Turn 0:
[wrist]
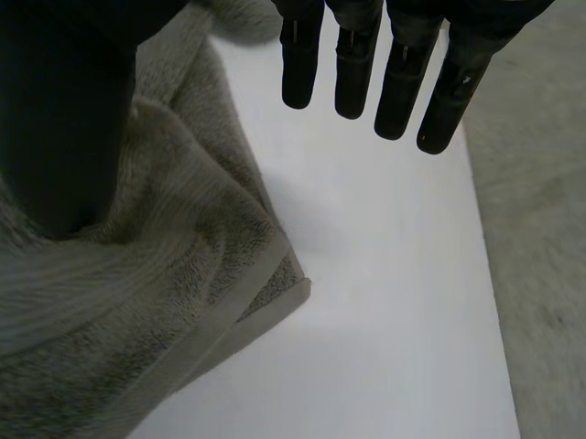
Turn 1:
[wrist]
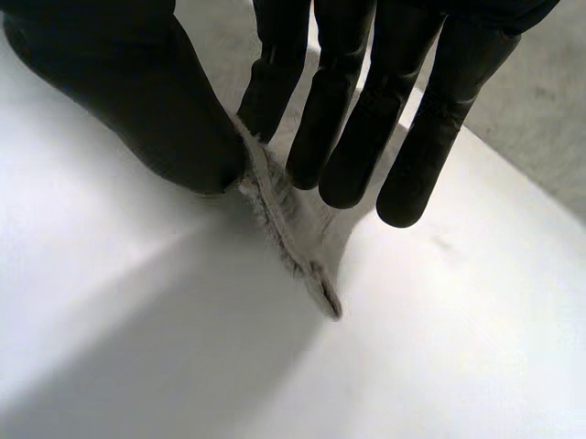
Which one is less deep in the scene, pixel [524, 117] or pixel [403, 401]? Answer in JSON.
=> {"answer": "pixel [403, 401]"}
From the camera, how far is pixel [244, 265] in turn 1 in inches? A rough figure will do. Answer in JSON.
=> {"answer_in": 8}
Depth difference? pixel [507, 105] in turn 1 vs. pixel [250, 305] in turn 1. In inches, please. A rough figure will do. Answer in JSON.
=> {"answer_in": 15}
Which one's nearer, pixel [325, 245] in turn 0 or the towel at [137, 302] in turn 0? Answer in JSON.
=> {"answer": "towel at [137, 302] in turn 0"}
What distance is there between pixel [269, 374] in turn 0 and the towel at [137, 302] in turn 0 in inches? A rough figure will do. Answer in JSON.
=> {"answer_in": 4}
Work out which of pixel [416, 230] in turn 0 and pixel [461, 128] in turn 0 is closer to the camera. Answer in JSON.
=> {"answer": "pixel [416, 230] in turn 0"}
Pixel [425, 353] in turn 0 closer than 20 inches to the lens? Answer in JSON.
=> {"answer": true}
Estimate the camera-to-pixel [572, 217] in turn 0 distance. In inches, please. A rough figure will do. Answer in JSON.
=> {"answer_in": 20}
